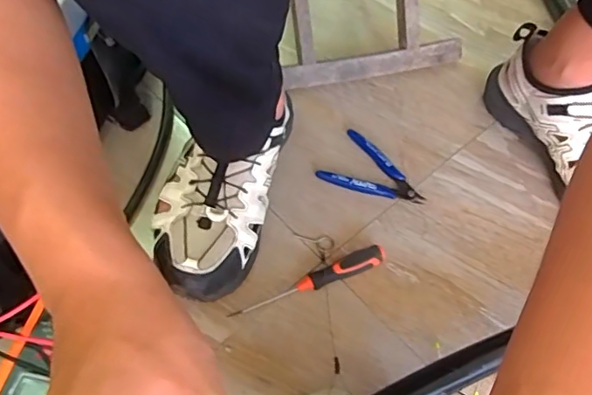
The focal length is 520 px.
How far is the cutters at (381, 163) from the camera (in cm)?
59.4
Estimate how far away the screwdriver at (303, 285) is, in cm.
52.6
